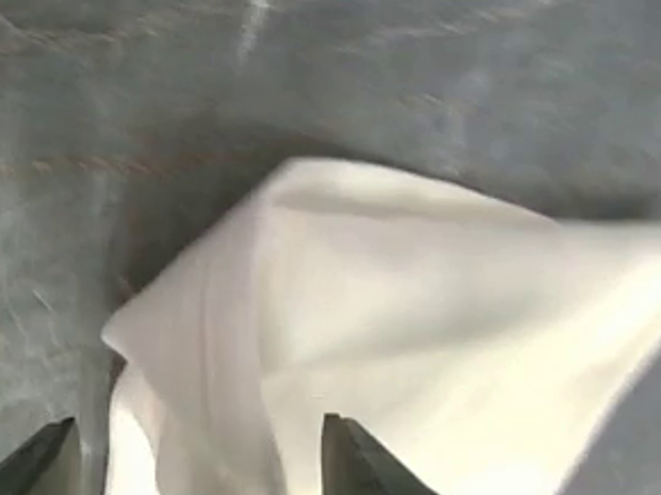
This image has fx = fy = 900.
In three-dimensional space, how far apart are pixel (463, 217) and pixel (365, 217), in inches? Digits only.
1.4
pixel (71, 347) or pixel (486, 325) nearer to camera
pixel (71, 347)
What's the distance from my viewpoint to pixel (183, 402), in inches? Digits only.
7.1
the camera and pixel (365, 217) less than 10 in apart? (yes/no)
Yes.
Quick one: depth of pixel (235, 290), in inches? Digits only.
7.1
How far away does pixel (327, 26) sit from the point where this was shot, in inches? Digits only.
7.5
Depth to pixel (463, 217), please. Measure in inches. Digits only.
9.6
